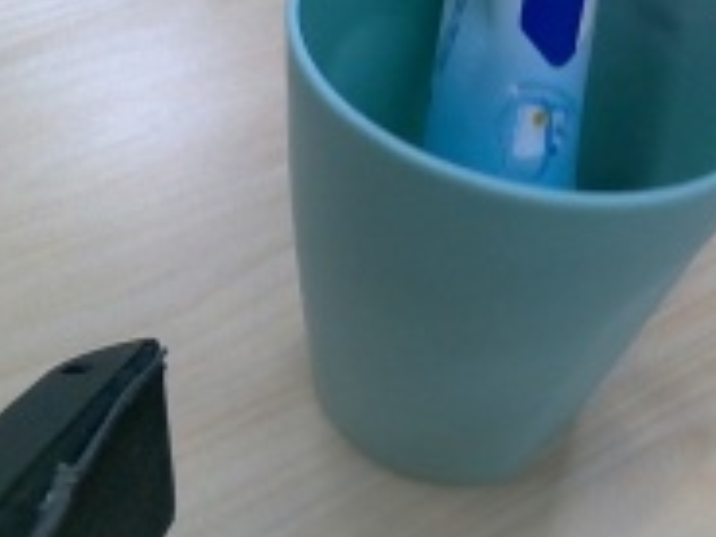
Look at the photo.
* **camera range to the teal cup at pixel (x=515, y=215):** 12.1 centimeters
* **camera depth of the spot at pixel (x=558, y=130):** 14.7 centimeters
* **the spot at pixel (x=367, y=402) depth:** 18.3 centimeters
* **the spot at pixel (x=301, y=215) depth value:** 16.0 centimeters
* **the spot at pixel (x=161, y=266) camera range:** 23.6 centimeters
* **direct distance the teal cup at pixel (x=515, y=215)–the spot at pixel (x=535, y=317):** 2.5 centimeters
